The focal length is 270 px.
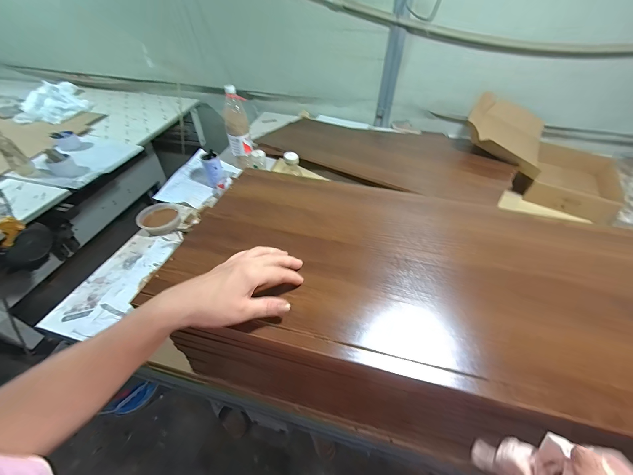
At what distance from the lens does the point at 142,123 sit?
1.48 meters

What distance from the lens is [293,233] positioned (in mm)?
458

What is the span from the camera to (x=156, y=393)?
1.22 meters

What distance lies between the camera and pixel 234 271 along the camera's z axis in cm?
30.6

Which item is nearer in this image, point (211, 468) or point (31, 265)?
point (31, 265)

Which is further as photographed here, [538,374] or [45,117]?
[45,117]

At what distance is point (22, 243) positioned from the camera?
3.014 ft

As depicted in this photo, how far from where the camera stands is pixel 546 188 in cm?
96.5

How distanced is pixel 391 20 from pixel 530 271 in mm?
1217

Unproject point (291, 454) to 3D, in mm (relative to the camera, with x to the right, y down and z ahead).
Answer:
(-104, 912, 1135)

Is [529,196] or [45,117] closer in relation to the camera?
[529,196]

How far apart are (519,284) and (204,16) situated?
179.3cm

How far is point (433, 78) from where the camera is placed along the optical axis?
126.9 centimetres

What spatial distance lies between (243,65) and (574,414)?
6.226 ft

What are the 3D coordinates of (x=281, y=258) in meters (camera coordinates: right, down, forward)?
(-0.048, 0.029, 0.370)

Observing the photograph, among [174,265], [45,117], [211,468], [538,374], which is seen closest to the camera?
[538,374]

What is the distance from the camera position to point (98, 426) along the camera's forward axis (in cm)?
111.5

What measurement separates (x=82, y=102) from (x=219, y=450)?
2035 millimetres

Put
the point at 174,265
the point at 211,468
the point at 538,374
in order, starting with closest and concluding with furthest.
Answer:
1. the point at 538,374
2. the point at 174,265
3. the point at 211,468

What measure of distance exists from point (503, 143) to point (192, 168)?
1232 millimetres

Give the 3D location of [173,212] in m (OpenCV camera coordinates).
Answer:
(-0.488, -0.085, 0.918)

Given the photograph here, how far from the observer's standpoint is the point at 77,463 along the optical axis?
3.498 ft

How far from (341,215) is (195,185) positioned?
0.80 metres
